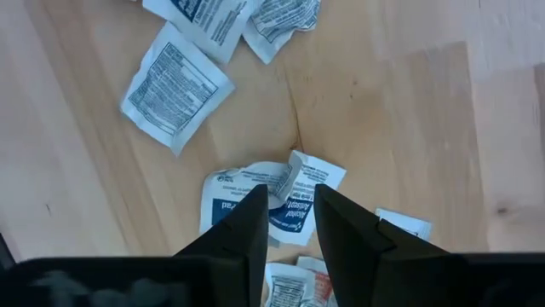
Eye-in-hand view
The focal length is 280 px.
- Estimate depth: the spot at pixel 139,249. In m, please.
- 0.162m
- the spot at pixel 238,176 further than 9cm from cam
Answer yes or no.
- yes
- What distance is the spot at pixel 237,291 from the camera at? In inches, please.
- 1.9in
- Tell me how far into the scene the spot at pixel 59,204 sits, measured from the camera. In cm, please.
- 15.8cm
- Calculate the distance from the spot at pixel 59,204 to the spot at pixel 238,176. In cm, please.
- 10.8cm
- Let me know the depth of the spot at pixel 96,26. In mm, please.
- 136mm
